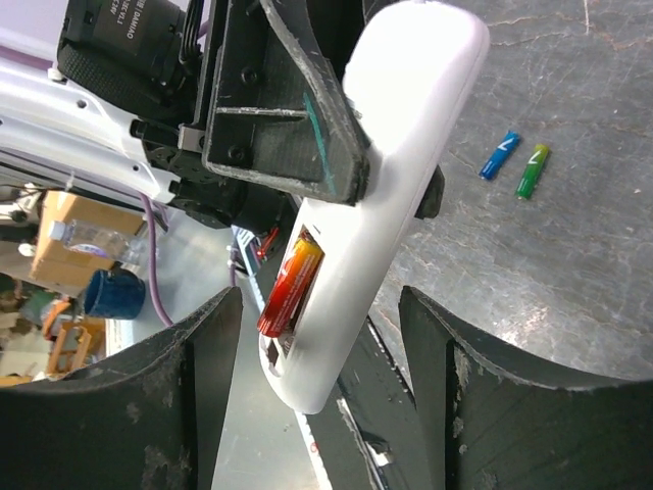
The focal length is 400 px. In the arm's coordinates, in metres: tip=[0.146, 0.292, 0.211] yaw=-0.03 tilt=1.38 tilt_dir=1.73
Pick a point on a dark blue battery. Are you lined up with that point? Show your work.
Dark blue battery: pixel (488, 173)
Where the gripper would land, going straight down: (318, 294)
Offset right in the picture ≈ 0.011 m
Offset up in the picture ≈ 0.143 m
Picture right, in the arm's axes = (cos(yaw), sin(yaw)) = (cos(-0.03), sin(-0.03)) = (1.000, -0.030)
Picture up, in the arm's axes = (-sin(yaw), cos(yaw)) = (0.030, 1.000)
Move = offset right · picture right + offset up · picture up = 0.011 · (1.000, -0.030) + 0.143 · (0.030, 1.000) = (0.015, 0.143) m
Goal = tip + move = (0.146, 0.292) + (0.015, 0.143) = (0.161, 0.435) m
Distance to move = √(0.015² + 0.143²) = 0.144 m
Lined up (within 0.02 m)? 0.144 ≥ 0.02, so no
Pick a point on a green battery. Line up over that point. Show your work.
Green battery: pixel (536, 162)
Where the gripper would land, going straight down: (318, 294)
Offset right in the picture ≈ 0.047 m
Offset up in the picture ≈ 0.134 m
Picture right, in the arm's axes = (cos(yaw), sin(yaw)) = (cos(-0.03), sin(-0.03)) = (1.000, -0.030)
Picture up, in the arm's axes = (-sin(yaw), cos(yaw)) = (0.030, 1.000)
Move = offset right · picture right + offset up · picture up = 0.047 · (1.000, -0.030) + 0.134 · (0.030, 1.000) = (0.051, 0.133) m
Goal = tip + move = (0.146, 0.292) + (0.051, 0.133) = (0.197, 0.425) m
Distance to move = √(0.051² + 0.133²) = 0.142 m
Lined up already (within 0.02 m)? 0.142 ≥ 0.02, so no
